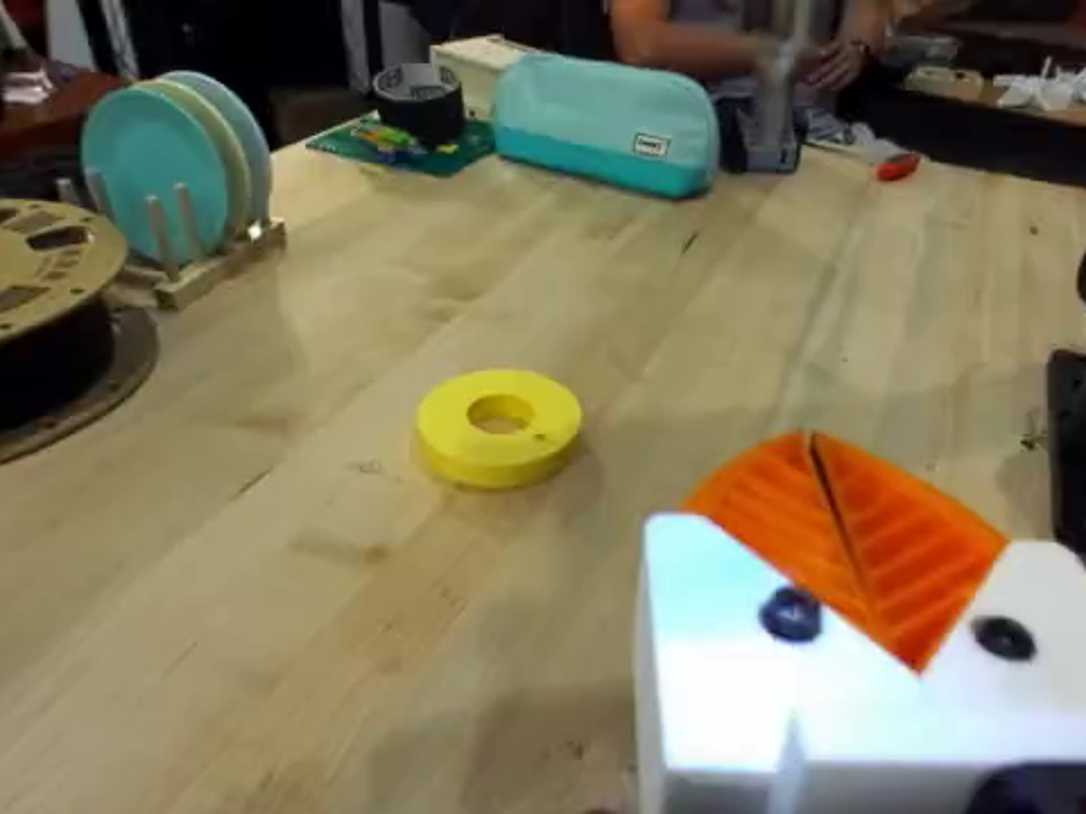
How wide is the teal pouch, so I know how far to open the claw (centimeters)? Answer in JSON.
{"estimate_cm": 10.3}
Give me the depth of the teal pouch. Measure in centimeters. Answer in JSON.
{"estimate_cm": 76.4}
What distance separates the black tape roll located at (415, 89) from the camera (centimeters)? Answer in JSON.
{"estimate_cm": 81.3}
